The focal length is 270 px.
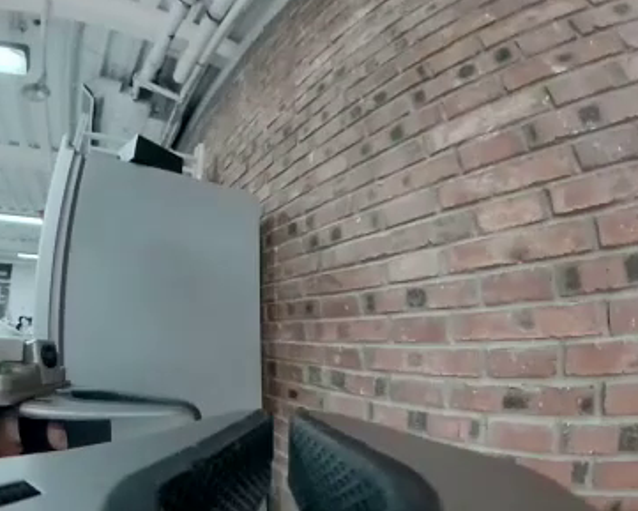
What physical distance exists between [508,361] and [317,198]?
23.12 inches

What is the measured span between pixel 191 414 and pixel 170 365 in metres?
0.506

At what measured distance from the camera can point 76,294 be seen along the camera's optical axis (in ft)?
1.385

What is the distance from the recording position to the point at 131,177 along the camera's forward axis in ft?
1.809

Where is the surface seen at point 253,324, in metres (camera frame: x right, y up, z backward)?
(-0.184, -0.197, -0.730)

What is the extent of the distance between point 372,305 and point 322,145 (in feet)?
1.568

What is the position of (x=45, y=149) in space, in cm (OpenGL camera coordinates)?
(-289.8, 124.1, -194.2)

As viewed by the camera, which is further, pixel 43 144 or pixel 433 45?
pixel 43 144

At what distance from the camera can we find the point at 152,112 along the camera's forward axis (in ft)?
5.567

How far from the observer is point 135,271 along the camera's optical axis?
525 mm

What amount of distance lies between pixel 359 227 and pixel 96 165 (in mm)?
648

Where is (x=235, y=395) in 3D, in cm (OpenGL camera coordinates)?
(-21.7, -37.8, -64.4)

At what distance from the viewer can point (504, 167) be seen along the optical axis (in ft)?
1.421

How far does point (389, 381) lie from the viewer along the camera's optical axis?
52.6 centimetres

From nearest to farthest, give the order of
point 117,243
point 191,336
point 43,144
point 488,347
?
point 488,347 → point 117,243 → point 191,336 → point 43,144

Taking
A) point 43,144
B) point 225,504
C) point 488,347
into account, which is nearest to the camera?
point 225,504

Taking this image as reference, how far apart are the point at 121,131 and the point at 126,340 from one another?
212.6 cm

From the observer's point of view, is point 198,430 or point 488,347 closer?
point 198,430

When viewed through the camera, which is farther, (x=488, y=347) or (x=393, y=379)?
(x=393, y=379)

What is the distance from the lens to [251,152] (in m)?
1.076

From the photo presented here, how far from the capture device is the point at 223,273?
2.268 ft

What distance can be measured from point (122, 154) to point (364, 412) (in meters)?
0.872

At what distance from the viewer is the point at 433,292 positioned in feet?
1.628
